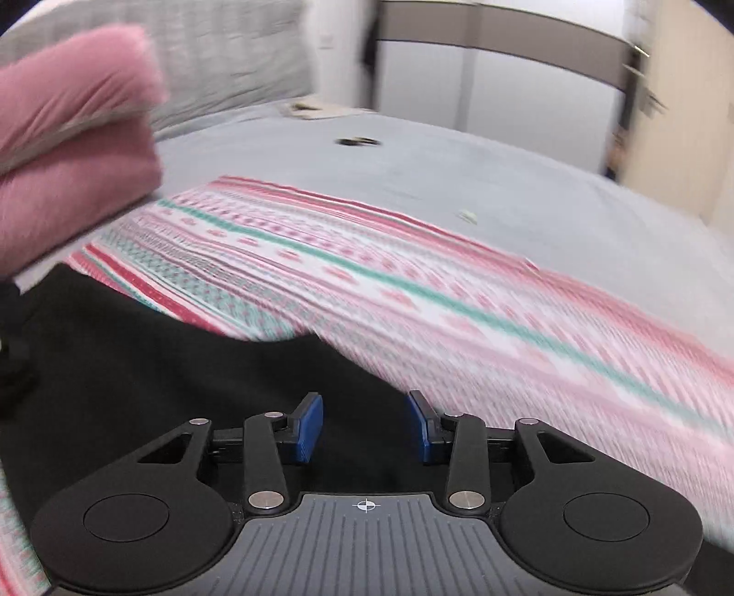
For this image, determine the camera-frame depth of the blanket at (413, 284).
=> 14.2 in
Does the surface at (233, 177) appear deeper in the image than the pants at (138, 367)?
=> yes
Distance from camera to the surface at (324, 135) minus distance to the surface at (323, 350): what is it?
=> 25.0 in
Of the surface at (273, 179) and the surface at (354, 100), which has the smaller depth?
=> the surface at (273, 179)
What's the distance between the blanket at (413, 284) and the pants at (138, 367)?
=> 11.0 in
